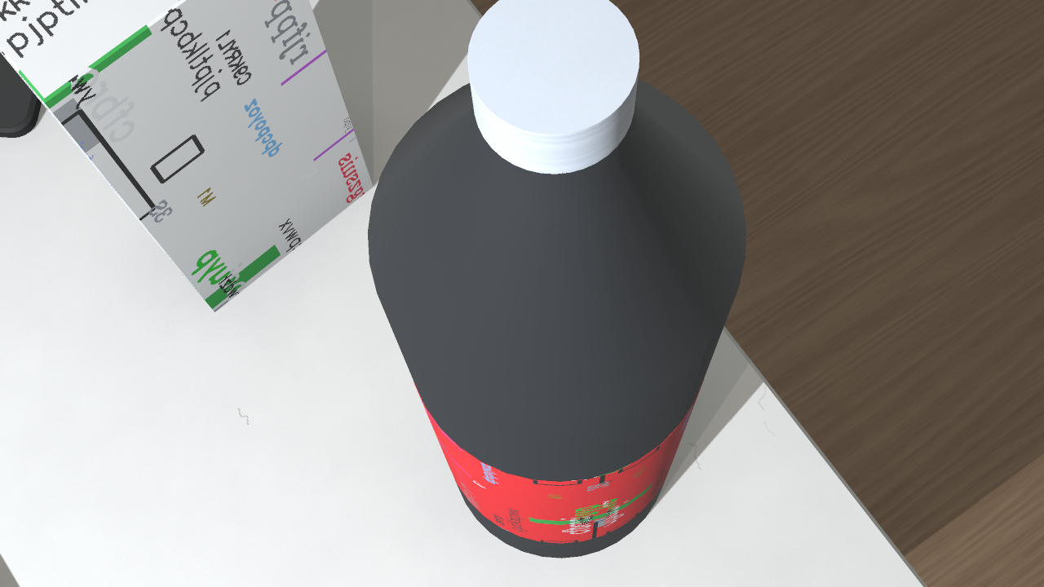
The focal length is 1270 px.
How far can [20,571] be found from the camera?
504 millimetres

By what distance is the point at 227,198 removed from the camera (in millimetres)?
474

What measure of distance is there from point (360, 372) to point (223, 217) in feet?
0.29

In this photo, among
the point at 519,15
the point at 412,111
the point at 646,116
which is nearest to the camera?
the point at 519,15

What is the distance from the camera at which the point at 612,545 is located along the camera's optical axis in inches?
19.66

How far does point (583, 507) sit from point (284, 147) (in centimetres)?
18.2

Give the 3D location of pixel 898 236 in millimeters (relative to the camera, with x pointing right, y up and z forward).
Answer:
(383, 58, 1288)

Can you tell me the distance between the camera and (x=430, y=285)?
0.27 metres

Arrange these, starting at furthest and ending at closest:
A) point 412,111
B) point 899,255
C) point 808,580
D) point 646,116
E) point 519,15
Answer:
1. point 899,255
2. point 412,111
3. point 808,580
4. point 646,116
5. point 519,15

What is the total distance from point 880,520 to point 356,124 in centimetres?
80.5

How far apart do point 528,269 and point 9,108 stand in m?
0.40

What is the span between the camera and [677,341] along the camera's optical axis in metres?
0.28

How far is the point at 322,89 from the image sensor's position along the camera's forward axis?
46.3 centimetres

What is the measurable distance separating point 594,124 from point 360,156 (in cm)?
31.9

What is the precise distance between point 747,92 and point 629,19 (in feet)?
0.51

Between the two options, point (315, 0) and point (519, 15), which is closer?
point (519, 15)

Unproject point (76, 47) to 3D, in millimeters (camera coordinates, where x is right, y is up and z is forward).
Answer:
(-129, 71, 366)

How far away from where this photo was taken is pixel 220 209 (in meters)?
0.48

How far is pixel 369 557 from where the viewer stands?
501 mm

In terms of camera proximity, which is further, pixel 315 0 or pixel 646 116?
pixel 315 0

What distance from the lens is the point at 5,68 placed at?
57.1cm

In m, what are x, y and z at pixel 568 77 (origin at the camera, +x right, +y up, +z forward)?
(0.008, 0.037, 0.219)
